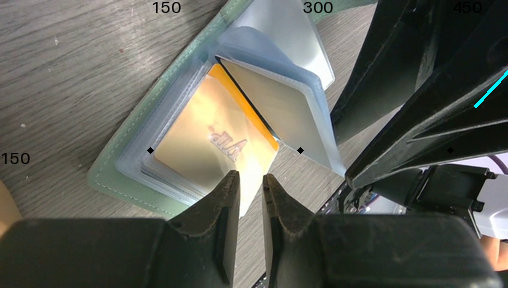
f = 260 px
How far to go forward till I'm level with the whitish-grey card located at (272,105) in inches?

0.5

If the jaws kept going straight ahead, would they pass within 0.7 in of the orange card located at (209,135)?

No.

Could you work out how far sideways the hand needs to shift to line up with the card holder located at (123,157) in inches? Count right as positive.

-2.2

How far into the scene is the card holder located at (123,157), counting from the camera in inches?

4.6

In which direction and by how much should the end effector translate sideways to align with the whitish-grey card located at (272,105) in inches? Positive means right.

0.4

